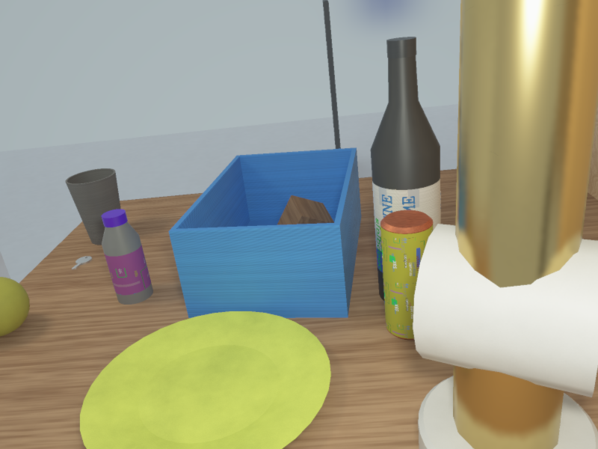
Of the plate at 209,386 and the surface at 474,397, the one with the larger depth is the plate at 209,386.
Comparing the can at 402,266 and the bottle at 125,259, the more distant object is the bottle.
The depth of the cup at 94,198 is 0.865 m.
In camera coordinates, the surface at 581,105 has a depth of 0.286 m.
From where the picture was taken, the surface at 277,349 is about 0.570 m away.
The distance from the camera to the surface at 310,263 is 0.603 m.
